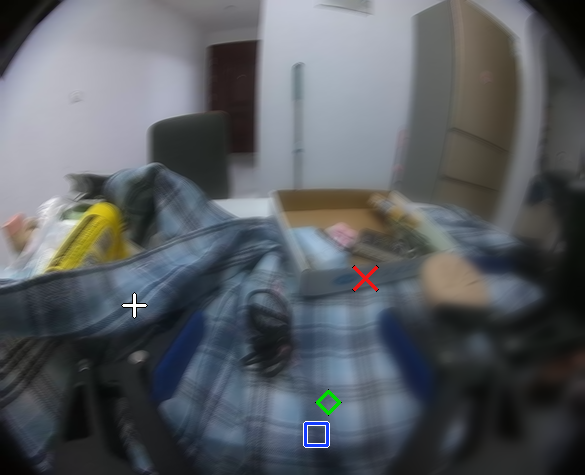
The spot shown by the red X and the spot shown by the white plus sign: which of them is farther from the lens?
the spot shown by the red X
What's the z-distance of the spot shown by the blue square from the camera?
119 mm
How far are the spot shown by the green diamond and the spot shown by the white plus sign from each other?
160 mm
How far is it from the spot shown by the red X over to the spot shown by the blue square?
167 mm
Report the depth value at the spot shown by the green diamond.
144 mm
